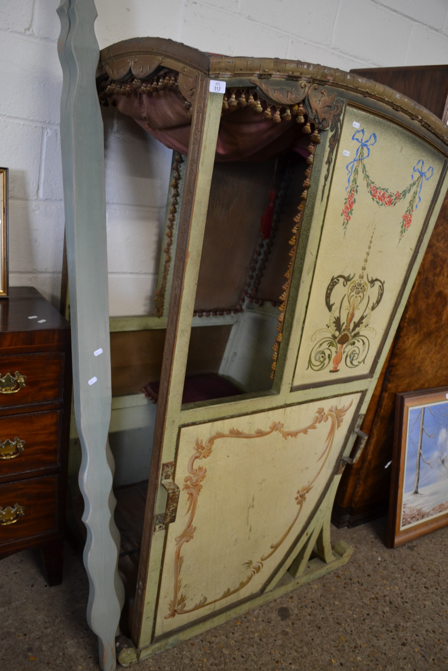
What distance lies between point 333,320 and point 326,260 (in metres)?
0.21

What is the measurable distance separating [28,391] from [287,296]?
2.62 ft

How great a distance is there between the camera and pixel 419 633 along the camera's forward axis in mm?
1837

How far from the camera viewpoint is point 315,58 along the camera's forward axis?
2.15 meters

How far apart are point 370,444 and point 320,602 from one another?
2.27 feet

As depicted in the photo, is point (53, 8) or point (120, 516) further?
point (120, 516)

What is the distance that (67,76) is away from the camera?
4.42ft

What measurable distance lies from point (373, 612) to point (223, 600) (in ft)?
2.07

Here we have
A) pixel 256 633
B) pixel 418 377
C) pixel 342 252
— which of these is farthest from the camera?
pixel 418 377

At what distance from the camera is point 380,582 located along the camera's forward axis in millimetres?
2061

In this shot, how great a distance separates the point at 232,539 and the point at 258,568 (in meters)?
0.24

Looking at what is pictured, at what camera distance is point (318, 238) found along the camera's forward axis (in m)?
1.34

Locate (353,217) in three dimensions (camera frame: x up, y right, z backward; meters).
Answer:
(0.33, 0.37, -1.39)

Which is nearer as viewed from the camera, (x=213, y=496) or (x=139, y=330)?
(x=213, y=496)

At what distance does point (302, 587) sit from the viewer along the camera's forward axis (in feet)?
6.46

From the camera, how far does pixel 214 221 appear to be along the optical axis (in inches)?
74.5

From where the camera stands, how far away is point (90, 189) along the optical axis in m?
1.31

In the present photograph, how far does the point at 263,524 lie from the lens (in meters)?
1.69

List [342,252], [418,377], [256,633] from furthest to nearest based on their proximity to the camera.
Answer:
[418,377] → [256,633] → [342,252]

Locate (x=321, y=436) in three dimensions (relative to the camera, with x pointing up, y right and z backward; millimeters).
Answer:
(-354, 342, -1719)

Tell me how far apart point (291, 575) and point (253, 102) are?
5.67 feet

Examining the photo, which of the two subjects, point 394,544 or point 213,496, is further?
point 394,544

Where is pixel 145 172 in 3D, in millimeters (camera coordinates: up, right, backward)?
(616, -295, -1851)
